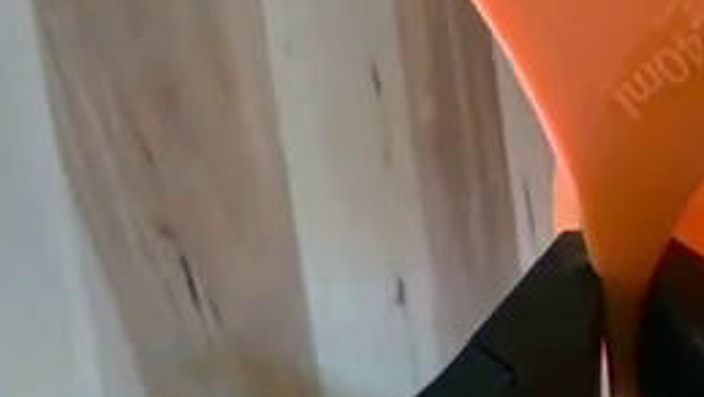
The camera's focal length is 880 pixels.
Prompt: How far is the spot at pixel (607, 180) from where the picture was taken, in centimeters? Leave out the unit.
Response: 8.7

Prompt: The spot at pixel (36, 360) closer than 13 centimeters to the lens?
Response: No

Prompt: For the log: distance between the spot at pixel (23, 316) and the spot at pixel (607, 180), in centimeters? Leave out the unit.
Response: 14.5

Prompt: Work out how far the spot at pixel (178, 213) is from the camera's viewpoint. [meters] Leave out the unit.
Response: 0.189

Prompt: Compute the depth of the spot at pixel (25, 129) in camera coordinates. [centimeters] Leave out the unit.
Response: 19.0

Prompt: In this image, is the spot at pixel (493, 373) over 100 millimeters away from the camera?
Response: No

